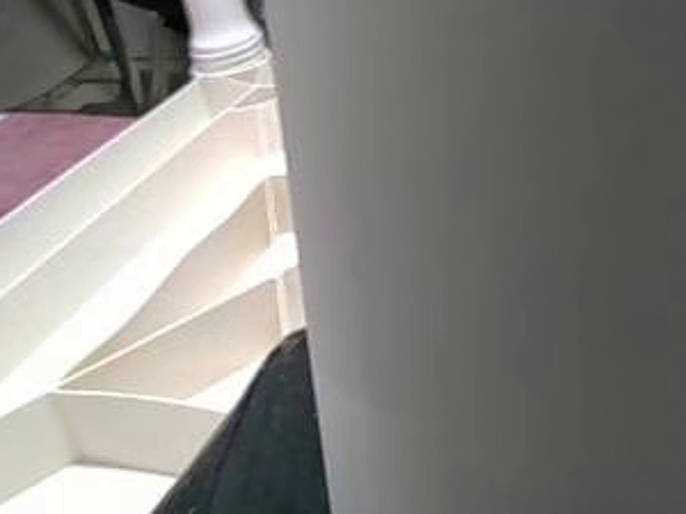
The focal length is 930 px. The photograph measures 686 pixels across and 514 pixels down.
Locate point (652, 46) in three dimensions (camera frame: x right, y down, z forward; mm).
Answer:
(17, -12, 50)

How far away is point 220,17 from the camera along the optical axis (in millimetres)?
617

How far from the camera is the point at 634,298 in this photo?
0.177 ft

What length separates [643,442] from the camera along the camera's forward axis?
5.1 cm

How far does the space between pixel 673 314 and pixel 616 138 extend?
11 millimetres

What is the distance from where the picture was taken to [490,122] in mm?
54

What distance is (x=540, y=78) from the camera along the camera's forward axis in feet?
0.171

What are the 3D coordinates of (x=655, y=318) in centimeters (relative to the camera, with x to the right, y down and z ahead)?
(1.9, 0.4, 5.4)

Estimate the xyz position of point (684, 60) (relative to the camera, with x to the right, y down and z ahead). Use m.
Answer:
(0.019, -0.011, 0.049)

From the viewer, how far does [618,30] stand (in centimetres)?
5.0

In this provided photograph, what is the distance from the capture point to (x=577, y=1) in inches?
1.95

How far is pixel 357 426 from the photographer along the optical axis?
56 millimetres

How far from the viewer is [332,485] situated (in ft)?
0.201
